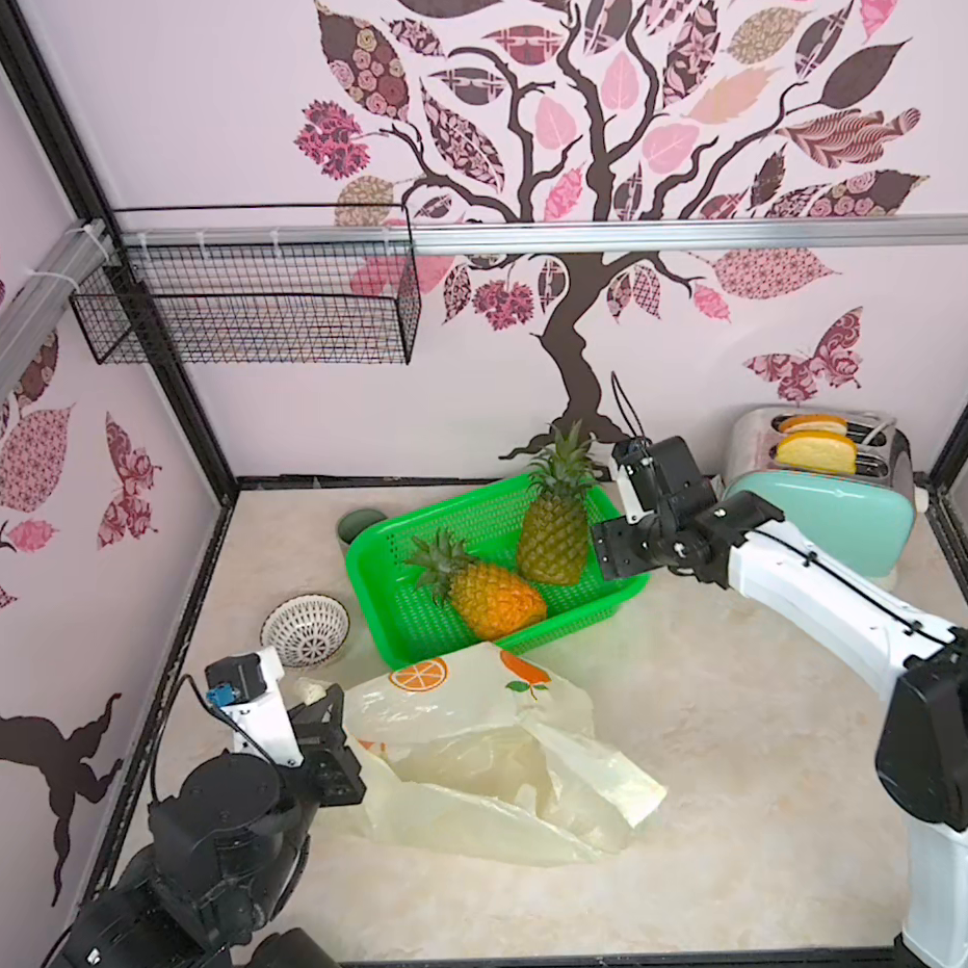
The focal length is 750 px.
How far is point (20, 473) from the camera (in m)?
0.80
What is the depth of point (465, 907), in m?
0.83
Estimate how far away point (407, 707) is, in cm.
70.8
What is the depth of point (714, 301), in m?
1.04
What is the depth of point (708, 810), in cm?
89.6
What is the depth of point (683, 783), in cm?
92.6
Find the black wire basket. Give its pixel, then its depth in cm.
(195, 306), 122.6 cm
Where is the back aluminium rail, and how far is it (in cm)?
(406, 235), 92.0 cm
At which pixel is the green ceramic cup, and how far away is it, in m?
(351, 521), 1.089 m
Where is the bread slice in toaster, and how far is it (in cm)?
(833, 454), 98.8 cm
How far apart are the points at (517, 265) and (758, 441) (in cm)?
40.7
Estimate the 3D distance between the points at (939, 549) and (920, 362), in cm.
28.1
